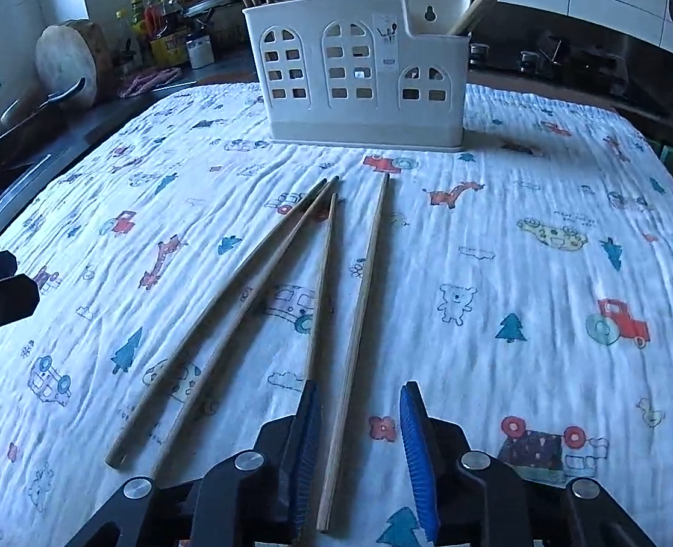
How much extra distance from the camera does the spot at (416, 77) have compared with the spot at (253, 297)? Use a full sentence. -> From the camera, the spot at (416, 77) is more distant than the spot at (253, 297) by 0.067 metres.
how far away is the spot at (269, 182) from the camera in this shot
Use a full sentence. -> Seen from the camera, the spot at (269, 182) lies at a depth of 0.290 metres.
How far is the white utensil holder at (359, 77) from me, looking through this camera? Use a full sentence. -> From the viewpoint of this photo, the white utensil holder at (359, 77) is 0.281 metres away.
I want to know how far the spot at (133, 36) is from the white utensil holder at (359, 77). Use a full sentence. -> The Euclidean distance from the spot at (133, 36) to the white utensil holder at (359, 77) measures 0.979 metres.
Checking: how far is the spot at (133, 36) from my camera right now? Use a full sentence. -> The spot at (133, 36) appears at a camera distance of 0.809 metres.
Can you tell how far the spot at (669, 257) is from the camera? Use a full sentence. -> The spot at (669, 257) lies at roughly 0.190 metres from the camera.
